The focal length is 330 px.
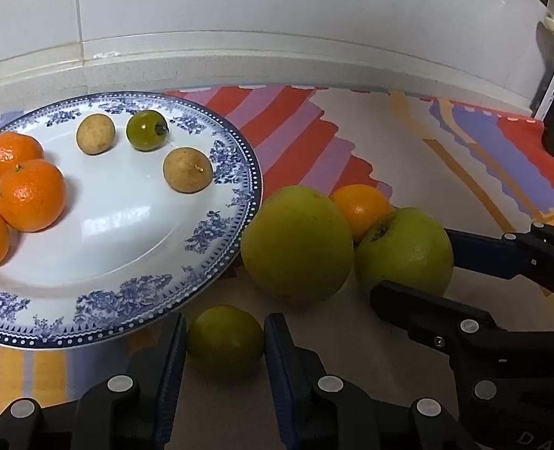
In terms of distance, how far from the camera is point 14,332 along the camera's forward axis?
0.097 meters

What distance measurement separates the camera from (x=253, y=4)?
9.54 inches

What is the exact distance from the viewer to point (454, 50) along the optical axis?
34.2 centimetres

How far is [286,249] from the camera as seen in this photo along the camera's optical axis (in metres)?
0.123

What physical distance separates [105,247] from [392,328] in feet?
0.486

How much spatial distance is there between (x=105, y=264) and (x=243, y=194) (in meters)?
0.081

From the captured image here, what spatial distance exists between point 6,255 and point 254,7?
269mm

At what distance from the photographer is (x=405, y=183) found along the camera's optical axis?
0.242 meters

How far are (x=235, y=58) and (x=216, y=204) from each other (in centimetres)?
16.3

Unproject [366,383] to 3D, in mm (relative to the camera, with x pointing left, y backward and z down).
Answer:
(-41, -129, 68)

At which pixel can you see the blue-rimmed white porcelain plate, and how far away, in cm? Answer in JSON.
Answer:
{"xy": [100, 223], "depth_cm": 15.7}

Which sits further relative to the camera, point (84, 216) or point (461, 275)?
point (461, 275)

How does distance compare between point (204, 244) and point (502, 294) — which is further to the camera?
point (502, 294)

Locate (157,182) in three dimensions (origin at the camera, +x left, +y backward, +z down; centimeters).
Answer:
(7.1, -18.7, -2.6)

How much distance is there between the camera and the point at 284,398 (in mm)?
77

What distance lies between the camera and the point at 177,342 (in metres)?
0.095

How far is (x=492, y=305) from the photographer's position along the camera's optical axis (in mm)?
174

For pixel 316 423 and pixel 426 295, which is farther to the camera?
pixel 426 295
